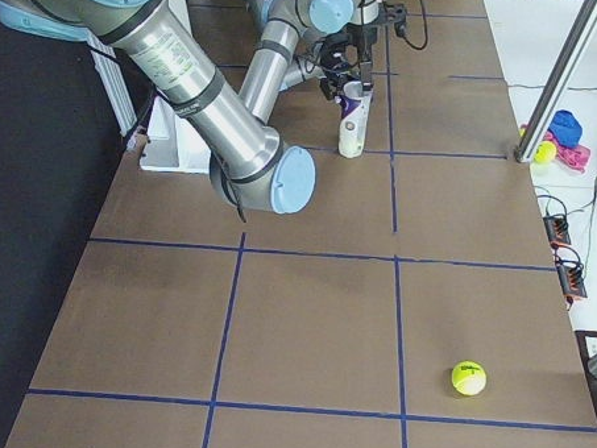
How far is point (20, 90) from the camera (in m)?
1.052
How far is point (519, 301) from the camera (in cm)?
116.3
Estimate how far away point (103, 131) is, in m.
1.481
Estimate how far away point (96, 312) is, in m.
1.146
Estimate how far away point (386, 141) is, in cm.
149.7
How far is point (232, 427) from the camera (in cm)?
99.3
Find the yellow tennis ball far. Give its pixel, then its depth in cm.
(468, 377), 99.9 cm
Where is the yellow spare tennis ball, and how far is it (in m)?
(544, 153), 1.551 m
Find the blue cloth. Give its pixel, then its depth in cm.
(564, 125), 166.6 cm
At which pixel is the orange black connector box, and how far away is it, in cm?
(556, 225), 138.0 cm
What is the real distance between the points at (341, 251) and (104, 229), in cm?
62.8
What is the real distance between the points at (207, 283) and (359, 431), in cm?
49.8
